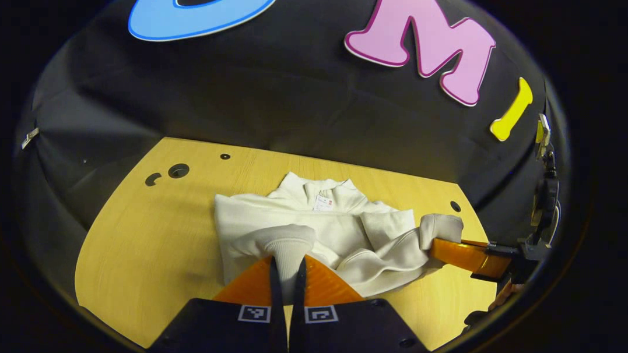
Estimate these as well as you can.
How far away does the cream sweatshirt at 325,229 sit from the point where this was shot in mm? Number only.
324
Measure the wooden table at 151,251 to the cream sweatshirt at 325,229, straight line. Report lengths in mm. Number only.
310
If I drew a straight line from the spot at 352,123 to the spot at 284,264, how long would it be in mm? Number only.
332
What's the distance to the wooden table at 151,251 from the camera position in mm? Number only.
190
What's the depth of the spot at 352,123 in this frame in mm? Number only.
365
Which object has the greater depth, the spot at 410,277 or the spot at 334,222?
spot at 334,222
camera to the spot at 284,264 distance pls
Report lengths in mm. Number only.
112
